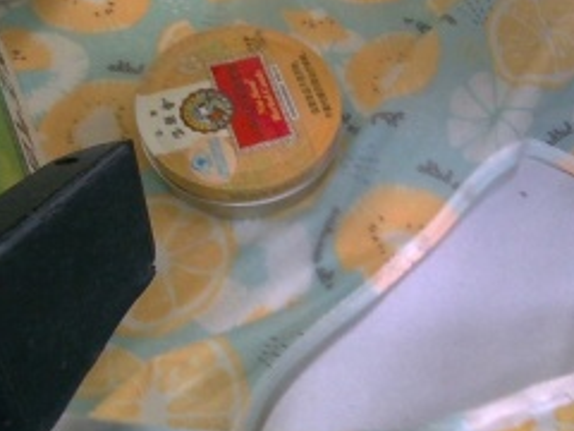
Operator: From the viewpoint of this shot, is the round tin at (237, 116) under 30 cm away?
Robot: yes
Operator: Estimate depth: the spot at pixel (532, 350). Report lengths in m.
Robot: 0.166 m
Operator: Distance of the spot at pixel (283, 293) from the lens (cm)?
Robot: 17.4 cm
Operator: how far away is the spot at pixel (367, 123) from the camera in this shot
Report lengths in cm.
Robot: 19.5 cm
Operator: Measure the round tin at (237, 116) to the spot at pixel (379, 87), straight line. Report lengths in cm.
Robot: 6.3 cm
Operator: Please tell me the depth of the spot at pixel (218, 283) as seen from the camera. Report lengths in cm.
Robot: 17.5 cm
